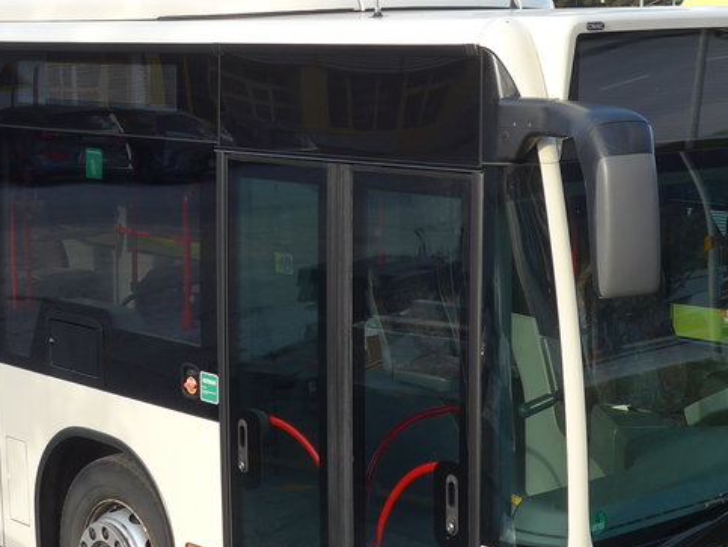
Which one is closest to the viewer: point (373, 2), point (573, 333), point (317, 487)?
point (573, 333)

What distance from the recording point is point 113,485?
6645 mm

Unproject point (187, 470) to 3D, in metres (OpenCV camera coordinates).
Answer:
(-0.67, 0.75, 6.17)

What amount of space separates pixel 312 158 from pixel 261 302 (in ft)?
1.89

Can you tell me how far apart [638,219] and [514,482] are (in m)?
0.99

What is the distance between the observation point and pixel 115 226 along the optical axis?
256 inches

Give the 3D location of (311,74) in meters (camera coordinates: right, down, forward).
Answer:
(-0.18, -0.70, 5.59)

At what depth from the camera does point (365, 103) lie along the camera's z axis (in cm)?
533

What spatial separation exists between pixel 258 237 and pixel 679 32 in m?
1.68

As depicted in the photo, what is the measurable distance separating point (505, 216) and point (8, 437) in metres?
3.29

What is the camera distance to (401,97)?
204 inches

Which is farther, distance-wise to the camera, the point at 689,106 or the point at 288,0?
the point at 288,0

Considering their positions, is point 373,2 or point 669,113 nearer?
point 669,113

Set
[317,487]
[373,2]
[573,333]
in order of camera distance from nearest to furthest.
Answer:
[573,333] → [317,487] → [373,2]

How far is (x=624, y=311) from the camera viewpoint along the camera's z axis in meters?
4.84

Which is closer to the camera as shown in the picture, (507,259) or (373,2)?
(507,259)

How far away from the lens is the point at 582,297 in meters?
4.72

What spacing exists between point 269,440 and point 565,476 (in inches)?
53.9

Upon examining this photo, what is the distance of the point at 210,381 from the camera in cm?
601

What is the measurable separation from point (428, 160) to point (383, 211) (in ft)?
0.90

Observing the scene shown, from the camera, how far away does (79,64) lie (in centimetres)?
676

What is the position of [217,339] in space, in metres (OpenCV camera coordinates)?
(-0.54, 0.24, 5.95)

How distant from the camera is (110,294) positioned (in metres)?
6.54
